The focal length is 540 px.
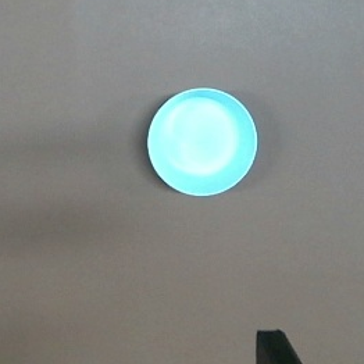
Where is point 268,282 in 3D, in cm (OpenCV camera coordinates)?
(10.6, 12.4, 68.7)

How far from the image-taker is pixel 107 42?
0.61 meters

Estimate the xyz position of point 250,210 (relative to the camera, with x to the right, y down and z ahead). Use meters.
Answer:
(0.082, 0.034, 0.665)

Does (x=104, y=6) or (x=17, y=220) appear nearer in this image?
(x=104, y=6)

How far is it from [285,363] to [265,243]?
549 millimetres

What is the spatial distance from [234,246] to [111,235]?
0.15 metres

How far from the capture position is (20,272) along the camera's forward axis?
0.67 m

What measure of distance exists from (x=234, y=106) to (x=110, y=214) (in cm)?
19.8

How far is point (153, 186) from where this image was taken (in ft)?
2.14

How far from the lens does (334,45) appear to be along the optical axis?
62.4cm

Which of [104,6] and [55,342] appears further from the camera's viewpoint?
[55,342]

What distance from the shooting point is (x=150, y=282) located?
2.230ft

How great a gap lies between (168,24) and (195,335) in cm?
38.7

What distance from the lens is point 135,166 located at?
2.115 feet

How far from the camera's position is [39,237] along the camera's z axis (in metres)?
0.66

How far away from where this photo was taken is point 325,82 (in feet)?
2.08

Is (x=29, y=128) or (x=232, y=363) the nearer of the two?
(x=29, y=128)
